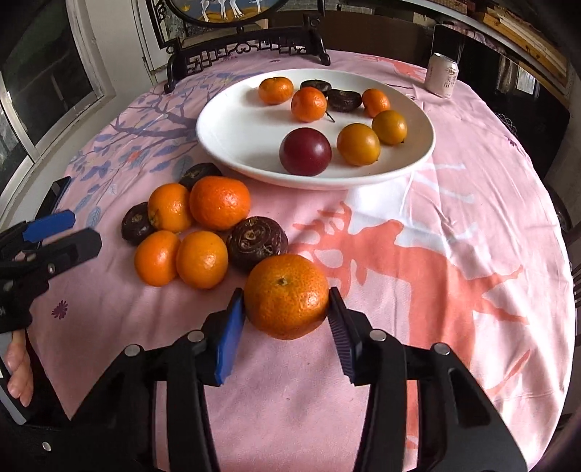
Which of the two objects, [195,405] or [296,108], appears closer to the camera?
[195,405]

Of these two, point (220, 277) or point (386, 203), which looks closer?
point (220, 277)

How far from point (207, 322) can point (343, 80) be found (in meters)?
0.337

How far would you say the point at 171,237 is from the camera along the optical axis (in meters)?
0.137

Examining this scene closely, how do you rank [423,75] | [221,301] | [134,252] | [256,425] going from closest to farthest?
[256,425] → [221,301] → [134,252] → [423,75]

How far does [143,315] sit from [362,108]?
319 millimetres

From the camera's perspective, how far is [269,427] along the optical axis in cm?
9.3

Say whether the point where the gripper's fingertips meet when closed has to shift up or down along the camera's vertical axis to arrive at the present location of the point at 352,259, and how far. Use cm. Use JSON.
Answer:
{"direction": "up", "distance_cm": 2.2}

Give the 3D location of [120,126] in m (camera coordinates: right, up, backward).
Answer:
(-0.358, 0.238, -0.335)

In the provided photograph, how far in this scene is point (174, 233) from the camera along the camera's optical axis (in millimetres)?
154

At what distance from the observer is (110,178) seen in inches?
8.90

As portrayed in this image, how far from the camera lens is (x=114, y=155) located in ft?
0.856

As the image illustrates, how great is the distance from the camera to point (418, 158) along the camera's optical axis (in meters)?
0.150

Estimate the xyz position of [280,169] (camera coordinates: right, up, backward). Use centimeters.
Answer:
(-0.6, 5.9, -18.6)

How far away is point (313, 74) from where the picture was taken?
10.52 inches

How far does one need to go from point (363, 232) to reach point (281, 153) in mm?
88

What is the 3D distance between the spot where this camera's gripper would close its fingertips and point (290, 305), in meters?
0.031

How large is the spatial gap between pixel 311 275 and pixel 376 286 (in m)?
0.055

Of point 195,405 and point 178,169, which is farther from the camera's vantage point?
point 178,169

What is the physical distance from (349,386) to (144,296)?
0.153 metres

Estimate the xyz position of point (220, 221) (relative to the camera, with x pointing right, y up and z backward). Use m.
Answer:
(-0.044, 0.010, -0.143)

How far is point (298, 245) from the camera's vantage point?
154 mm

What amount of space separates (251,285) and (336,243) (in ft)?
0.235

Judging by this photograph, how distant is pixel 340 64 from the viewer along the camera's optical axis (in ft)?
1.250

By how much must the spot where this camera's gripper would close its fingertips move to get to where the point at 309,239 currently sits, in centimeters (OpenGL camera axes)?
(1.4, 3.5, -2.7)

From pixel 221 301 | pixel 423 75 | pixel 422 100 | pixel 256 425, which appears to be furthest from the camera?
pixel 423 75

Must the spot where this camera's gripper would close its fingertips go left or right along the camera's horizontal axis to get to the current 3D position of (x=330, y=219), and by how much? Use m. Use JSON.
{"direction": "right", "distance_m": 0.031}
